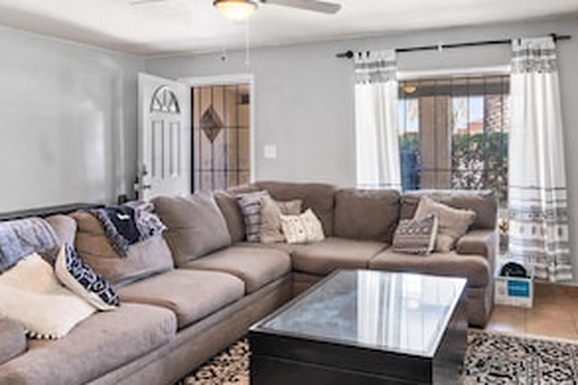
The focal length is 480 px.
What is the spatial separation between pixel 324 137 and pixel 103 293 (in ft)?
9.75

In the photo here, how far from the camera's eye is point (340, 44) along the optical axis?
4.90m

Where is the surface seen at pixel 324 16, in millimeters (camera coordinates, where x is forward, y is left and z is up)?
(3986, -328, 1521)

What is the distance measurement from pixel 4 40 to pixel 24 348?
135 inches

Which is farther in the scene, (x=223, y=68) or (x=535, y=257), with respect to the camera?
(x=223, y=68)

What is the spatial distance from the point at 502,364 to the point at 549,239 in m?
1.62

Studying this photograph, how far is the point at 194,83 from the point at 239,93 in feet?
2.46

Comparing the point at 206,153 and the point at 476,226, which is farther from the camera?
the point at 206,153

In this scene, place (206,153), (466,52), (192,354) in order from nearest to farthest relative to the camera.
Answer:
(192,354)
(466,52)
(206,153)

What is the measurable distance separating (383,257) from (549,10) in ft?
8.07

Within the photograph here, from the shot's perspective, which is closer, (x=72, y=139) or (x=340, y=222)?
(x=340, y=222)

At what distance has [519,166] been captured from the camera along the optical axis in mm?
4072

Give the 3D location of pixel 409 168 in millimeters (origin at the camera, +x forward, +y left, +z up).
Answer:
(4872, -1278, 265)

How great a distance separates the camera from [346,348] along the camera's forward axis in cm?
208

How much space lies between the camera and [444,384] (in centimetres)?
214

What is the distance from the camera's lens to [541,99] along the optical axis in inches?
154

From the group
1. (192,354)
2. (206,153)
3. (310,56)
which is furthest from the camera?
(206,153)

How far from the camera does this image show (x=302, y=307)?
2.63m

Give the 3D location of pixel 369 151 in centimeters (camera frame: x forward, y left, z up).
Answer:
(474, -84, 44)

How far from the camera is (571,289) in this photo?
4081mm

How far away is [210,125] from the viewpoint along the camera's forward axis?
6671 millimetres

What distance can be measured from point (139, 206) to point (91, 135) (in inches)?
91.2

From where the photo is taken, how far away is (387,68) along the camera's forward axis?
458 centimetres
